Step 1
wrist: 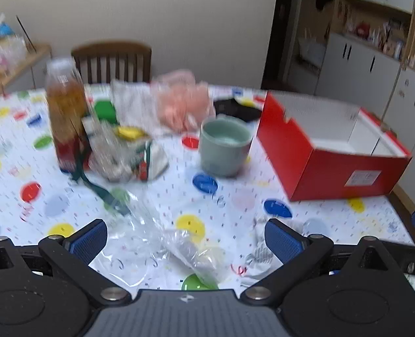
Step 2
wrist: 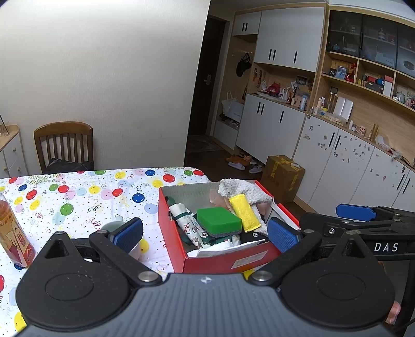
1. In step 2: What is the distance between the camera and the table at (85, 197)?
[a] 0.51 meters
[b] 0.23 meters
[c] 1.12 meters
a
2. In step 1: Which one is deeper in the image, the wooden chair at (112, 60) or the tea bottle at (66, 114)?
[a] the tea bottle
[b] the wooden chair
b
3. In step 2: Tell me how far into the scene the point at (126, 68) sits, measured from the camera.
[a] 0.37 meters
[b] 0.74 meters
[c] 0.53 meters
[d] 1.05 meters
d
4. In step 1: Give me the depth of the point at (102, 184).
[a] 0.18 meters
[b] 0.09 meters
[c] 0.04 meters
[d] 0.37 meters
d
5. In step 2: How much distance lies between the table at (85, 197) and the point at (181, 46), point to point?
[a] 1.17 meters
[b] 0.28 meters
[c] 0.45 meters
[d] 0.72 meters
a
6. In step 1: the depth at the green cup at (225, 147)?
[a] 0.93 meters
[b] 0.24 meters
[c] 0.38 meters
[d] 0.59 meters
c
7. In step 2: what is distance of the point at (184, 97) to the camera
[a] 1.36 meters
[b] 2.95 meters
a
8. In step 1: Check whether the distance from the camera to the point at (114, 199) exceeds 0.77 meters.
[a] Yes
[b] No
b
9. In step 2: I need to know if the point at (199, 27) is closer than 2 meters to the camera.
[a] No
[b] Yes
b
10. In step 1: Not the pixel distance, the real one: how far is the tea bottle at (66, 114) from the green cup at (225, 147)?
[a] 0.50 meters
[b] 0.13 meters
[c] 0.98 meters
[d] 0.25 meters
d
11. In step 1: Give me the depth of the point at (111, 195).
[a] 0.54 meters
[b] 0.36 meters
b
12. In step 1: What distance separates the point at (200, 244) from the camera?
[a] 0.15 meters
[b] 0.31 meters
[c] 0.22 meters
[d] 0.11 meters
b
